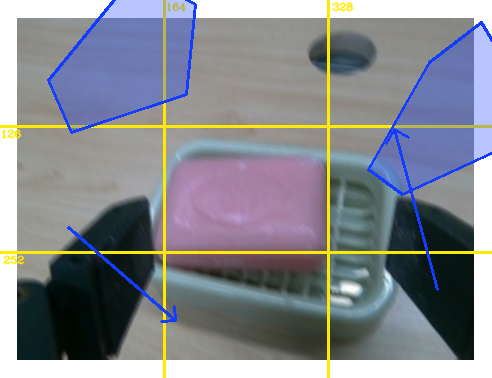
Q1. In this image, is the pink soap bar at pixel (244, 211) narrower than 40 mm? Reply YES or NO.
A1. NO

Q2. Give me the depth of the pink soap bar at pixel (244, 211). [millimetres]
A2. 152

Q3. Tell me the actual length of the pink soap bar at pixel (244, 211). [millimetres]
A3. 77

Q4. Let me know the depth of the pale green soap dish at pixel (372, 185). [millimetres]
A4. 171

